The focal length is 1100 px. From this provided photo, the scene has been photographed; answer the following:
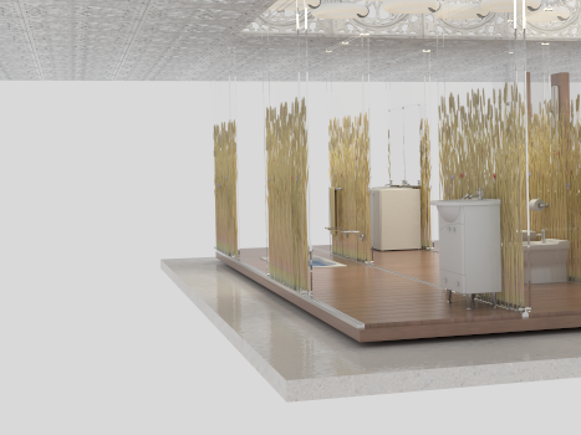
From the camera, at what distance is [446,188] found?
31.4ft

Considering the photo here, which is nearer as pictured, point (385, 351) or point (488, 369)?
point (488, 369)

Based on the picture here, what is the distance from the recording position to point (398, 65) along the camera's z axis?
1519 cm

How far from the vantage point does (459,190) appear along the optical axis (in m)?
9.22

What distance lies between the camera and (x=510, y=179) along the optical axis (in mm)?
8098

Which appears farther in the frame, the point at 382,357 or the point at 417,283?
the point at 417,283

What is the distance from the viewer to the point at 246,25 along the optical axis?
512 inches

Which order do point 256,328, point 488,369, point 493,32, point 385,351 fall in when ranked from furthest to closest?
point 256,328
point 493,32
point 385,351
point 488,369

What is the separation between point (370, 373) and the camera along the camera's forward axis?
6821 millimetres

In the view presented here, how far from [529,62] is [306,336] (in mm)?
4033

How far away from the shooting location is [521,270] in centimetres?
807

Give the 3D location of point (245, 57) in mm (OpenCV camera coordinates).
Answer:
(-673, -2425, 16844)

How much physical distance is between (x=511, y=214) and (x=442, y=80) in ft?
6.27

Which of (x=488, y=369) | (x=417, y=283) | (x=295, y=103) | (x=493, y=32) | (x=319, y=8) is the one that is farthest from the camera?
(x=319, y=8)

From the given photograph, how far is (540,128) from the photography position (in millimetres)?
10534

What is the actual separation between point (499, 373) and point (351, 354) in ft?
3.50

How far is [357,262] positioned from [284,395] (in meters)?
6.03

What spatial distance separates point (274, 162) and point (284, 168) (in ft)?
1.70

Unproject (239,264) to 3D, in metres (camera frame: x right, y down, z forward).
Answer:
(-0.60, 0.56, 13.38)

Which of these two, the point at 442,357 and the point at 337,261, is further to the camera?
the point at 337,261

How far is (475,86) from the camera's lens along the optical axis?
8.75 metres

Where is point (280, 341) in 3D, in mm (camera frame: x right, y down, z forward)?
(-67, 910, 8231)

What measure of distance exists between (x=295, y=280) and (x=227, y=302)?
1092mm
